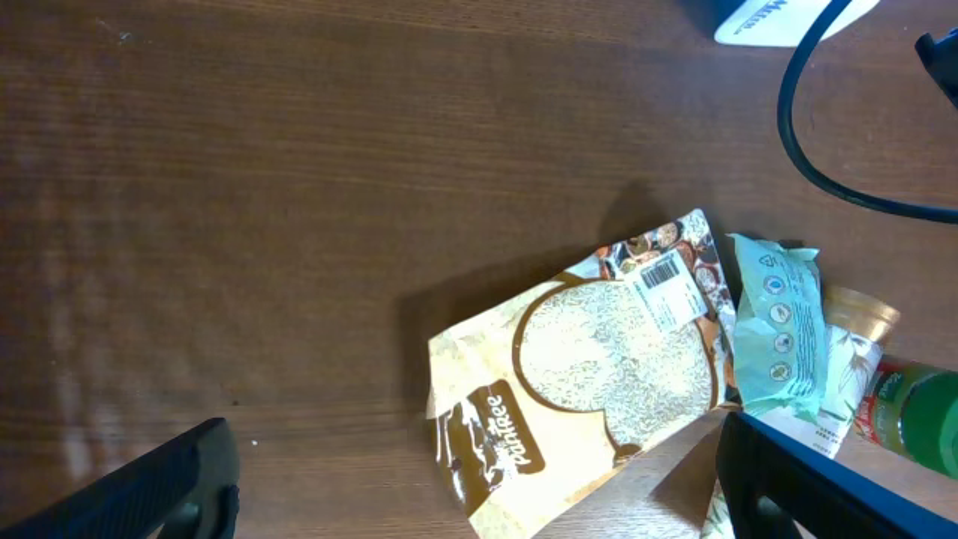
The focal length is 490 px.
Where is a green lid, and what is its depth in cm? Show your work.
Position in the image: (930, 413)
Edges: (929, 379), (929, 467)
Apparent size = 467 - 379 = 88 px
Physical size ≈ 5.5 cm
Distance from the camera = focal length * physical size / apparent size = 490 * 5.5 / 88 = 30.6 cm
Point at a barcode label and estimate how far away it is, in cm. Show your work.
Position in the image: (663, 270)
Edges: (643, 281), (676, 265)
Apparent size = sqrt((676 - 643)^2 + (281 - 265)^2) = 37 px
Physical size ≈ 2.4 cm
Distance from the camera = focal length * physical size / apparent size = 490 * 2.4 / 37 = 31.8 cm
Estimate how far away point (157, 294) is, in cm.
29.9
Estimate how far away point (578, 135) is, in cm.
33.5
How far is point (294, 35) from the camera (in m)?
0.304
